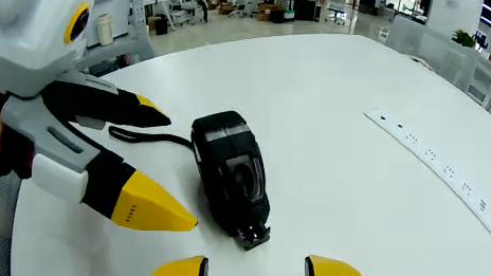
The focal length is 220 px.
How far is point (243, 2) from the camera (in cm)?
449.0
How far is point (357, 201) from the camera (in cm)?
22.2
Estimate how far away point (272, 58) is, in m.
0.496
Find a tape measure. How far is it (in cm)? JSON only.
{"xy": [232, 169], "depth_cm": 15.8}
